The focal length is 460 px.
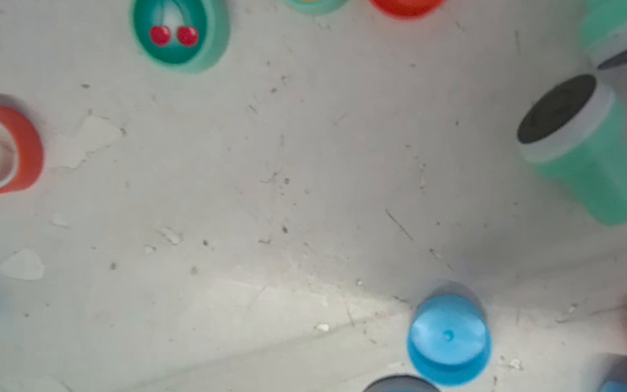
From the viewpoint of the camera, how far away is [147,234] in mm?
165

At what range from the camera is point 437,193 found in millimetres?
136

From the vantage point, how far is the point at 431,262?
14.0 cm

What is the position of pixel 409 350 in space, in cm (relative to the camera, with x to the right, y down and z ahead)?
(3.1, 4.6, 14.3)

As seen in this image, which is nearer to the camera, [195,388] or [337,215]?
[337,215]

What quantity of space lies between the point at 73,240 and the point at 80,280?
0.01 m

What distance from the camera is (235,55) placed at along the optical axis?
145 mm

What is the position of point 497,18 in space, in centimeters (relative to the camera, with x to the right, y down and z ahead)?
(5.2, -4.7, 12.2)

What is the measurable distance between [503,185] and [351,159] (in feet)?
0.15

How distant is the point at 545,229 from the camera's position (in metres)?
0.13

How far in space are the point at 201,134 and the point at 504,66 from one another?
94 millimetres

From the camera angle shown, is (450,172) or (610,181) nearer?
(610,181)

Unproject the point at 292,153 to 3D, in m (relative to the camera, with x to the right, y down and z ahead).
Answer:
(-0.005, -0.012, 0.146)

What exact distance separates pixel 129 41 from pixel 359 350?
0.12 meters

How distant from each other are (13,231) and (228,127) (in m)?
0.09

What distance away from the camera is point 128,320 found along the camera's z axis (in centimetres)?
17.4

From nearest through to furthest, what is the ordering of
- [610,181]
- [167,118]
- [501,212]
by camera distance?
1. [610,181]
2. [501,212]
3. [167,118]

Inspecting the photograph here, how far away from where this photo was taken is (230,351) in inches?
6.52

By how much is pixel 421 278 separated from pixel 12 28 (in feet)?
0.48

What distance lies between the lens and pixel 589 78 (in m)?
0.10

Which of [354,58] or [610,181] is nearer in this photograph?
[610,181]

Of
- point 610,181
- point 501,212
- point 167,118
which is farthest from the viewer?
point 167,118

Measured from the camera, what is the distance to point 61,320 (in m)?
0.18
